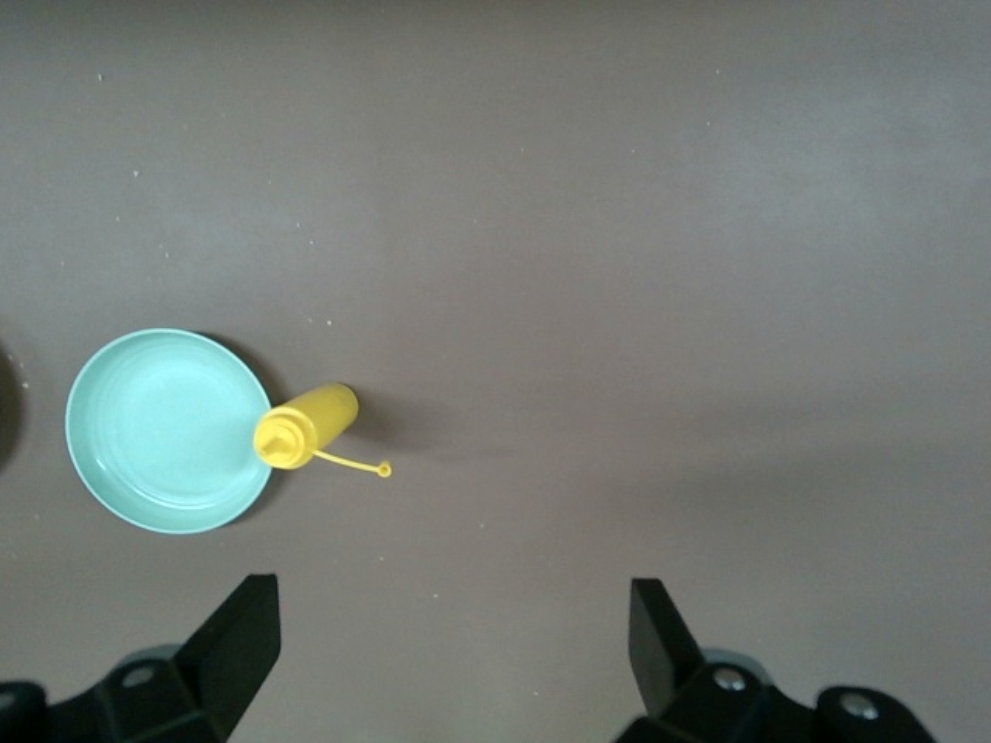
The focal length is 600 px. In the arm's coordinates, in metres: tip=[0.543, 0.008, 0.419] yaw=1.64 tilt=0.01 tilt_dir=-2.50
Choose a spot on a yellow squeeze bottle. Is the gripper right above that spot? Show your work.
Yellow squeeze bottle: pixel (301, 426)
Spot straight below the gripper: (486, 389)
Gap right in the image ≈ -0.133 m
Gap up in the image ≈ -0.006 m
Image right, in the arm's axes = (cos(yaw), sin(yaw)) = (cos(1.64), sin(1.64)) = (-0.069, 0.998)
Image up, in the arm's axes = (-sin(yaw), cos(yaw)) = (-0.998, -0.069)
Move = gap right * image right + gap up * image up = -0.133 * (-0.069, 0.998) + (-0.006) * (-0.998, -0.069) = (0.015, -0.132) m
Goal = tip + move = (0.543, 0.008) + (0.015, -0.132) = (0.558, -0.124) m
Distance to move = sqrt(0.015^2 + (-0.132)^2) = 0.133 m
Lined up (within 0.02 m)? 0.133 >= 0.02, so no
